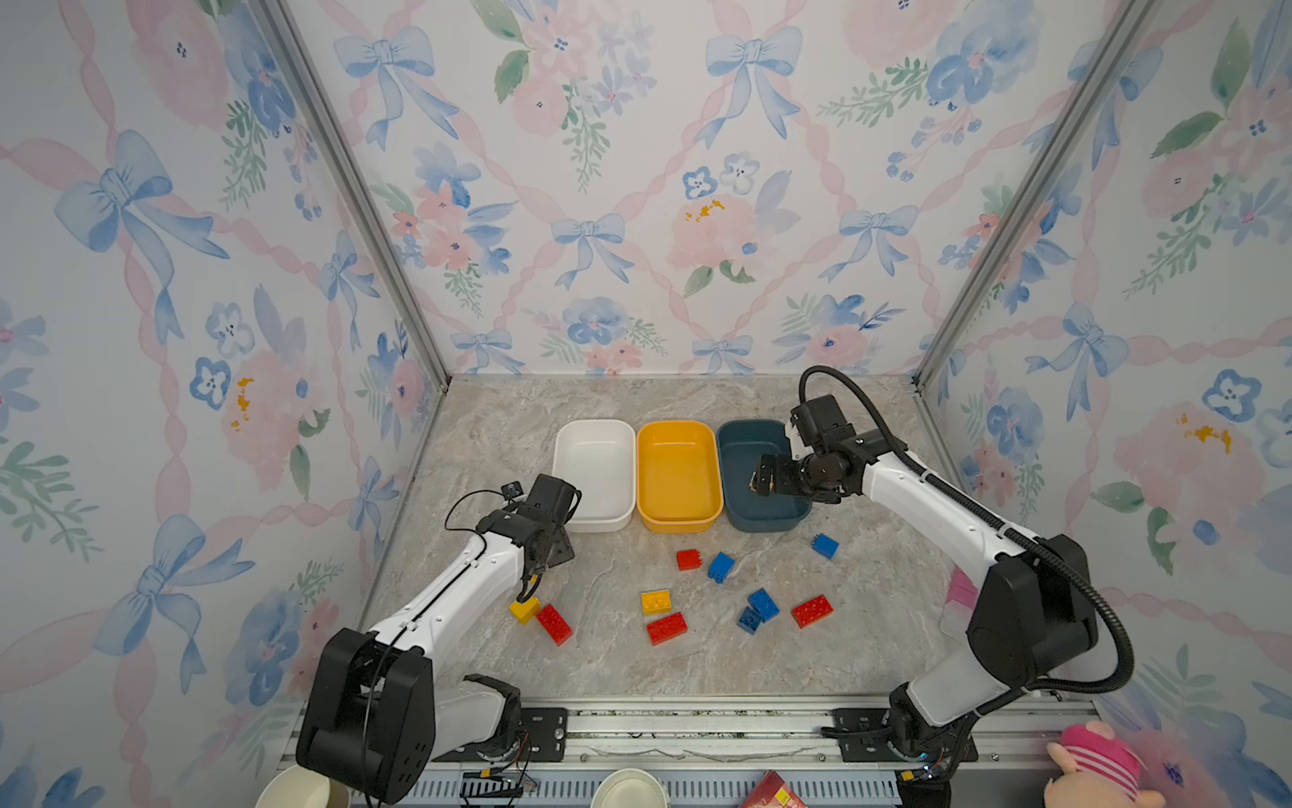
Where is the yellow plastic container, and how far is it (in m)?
(679, 467), 1.064 m
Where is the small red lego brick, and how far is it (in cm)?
(688, 560), 93.7 cm
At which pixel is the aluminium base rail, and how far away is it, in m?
(706, 751), 0.746 m
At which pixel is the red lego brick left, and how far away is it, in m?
(552, 621), 0.845 m
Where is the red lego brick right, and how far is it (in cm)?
(819, 608), 86.2 cm
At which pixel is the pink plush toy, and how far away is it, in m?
(1094, 758), 0.683 m
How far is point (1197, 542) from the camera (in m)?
0.628
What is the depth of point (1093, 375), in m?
0.786
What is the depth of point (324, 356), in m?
0.846
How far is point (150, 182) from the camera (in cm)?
52.4
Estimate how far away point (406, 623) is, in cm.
45.8
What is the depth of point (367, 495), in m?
0.954
